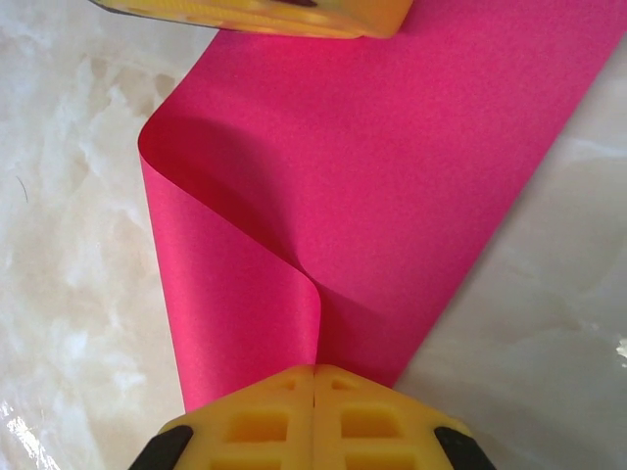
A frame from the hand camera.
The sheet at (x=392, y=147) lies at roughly 91 mm from the camera.
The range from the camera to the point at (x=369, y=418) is 70 mm.
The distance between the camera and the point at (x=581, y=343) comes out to 76 mm.
